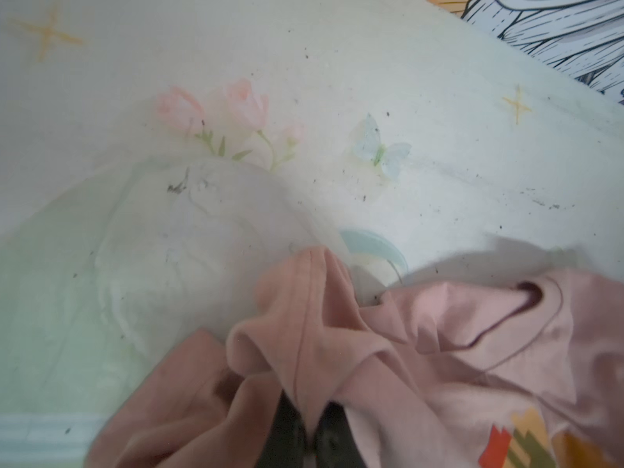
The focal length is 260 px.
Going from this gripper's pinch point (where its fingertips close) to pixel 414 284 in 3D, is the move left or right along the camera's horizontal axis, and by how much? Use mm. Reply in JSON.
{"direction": "right", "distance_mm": 73}

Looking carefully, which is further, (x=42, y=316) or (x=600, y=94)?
(x=600, y=94)

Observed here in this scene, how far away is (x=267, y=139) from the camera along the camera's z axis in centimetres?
16.0

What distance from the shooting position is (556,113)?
24.3cm

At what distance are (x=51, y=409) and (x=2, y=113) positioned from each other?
133mm

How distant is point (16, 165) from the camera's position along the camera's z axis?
0.406 ft

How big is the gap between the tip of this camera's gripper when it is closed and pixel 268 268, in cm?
7.0

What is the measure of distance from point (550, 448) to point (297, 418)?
24.2cm

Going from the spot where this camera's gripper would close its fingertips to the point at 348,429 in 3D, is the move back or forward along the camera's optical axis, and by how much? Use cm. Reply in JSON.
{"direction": "back", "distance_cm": 3.0}

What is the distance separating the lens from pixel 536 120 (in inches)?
9.21

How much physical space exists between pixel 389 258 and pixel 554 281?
137 millimetres

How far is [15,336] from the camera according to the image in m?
0.121

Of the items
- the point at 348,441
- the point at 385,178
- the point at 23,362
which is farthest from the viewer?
the point at 385,178

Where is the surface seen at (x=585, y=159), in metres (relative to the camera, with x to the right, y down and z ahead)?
(0.261, -0.066, 0.250)

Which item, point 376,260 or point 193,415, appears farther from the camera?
point 376,260

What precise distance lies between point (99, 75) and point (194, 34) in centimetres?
5.6

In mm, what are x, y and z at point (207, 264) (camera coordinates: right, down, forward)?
(-58, 16, 146)

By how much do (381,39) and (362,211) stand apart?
0.122m

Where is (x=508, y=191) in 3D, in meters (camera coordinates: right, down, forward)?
(0.163, -0.033, 0.217)

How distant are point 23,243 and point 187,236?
0.233 ft

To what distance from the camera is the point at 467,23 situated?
9.17 inches

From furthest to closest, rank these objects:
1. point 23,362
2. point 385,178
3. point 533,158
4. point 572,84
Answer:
point 572,84 > point 533,158 > point 385,178 > point 23,362

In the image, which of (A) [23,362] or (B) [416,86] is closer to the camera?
(A) [23,362]

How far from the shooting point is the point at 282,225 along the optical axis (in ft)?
0.524

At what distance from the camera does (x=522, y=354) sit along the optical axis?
0.196 metres

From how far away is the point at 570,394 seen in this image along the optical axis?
0.687 feet

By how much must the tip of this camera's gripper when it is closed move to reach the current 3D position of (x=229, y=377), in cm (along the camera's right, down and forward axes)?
(-4.2, 2.3, 4.6)
